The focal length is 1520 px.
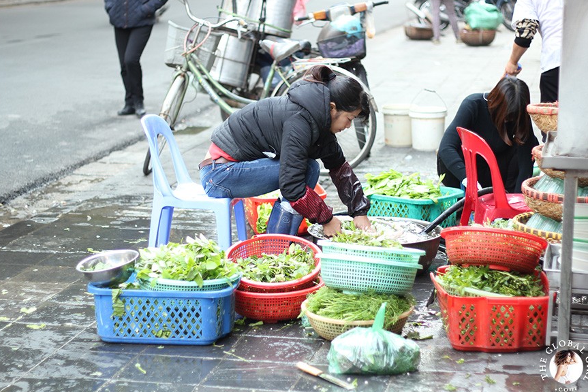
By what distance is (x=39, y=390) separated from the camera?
6.91 meters

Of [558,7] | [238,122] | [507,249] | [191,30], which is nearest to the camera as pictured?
[507,249]

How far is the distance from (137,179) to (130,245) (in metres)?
3.67

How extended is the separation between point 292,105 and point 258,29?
6.62 meters

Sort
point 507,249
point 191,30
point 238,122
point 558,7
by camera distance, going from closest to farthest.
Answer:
point 507,249 → point 238,122 → point 558,7 → point 191,30

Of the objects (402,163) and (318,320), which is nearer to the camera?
(318,320)

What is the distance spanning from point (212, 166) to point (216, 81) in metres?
5.79

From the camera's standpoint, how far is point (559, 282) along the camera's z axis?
22.4ft

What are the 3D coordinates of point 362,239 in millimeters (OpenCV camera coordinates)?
(375, 236, 8271)

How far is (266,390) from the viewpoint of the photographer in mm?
6765

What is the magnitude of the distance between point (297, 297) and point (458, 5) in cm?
2859

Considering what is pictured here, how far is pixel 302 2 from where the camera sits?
16.3 m

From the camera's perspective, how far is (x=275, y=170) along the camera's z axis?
9.38 meters

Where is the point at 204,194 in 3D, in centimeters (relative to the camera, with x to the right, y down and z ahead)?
(-58, -1, 986)

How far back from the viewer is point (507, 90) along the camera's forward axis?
9.74 metres

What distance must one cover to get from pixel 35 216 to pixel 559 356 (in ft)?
21.7

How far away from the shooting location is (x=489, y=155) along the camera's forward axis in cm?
936

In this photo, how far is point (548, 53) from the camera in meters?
11.4

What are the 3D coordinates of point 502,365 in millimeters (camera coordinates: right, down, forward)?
(973, 793, 7085)

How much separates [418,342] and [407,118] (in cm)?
844

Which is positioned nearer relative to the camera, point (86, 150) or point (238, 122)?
point (238, 122)

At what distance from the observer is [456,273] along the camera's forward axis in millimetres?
7661

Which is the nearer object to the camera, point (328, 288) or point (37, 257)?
point (328, 288)
